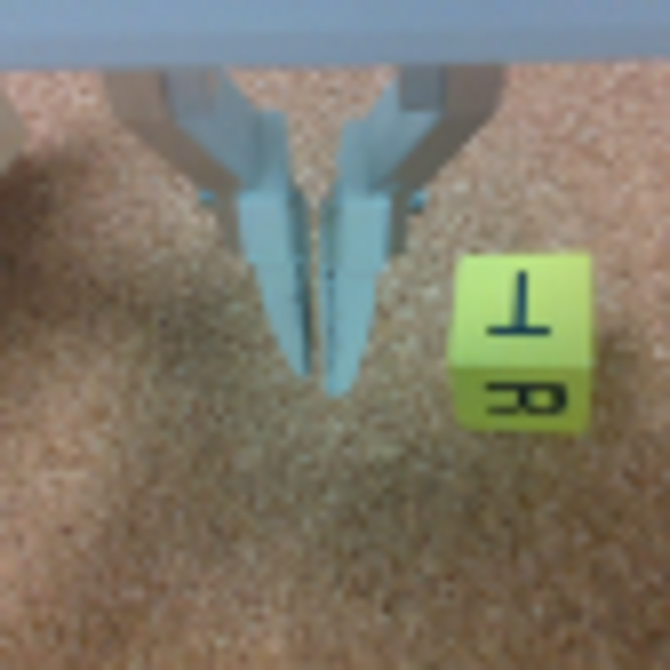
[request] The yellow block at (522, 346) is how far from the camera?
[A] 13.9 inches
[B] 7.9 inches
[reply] [B]
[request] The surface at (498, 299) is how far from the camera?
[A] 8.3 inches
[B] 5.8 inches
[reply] [A]
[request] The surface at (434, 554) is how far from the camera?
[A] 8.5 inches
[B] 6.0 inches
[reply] [A]
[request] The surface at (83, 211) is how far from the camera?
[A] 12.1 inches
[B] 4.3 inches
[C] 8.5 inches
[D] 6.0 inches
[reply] [A]
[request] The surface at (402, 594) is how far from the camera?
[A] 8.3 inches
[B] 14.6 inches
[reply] [A]
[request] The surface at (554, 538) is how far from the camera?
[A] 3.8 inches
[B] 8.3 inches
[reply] [B]
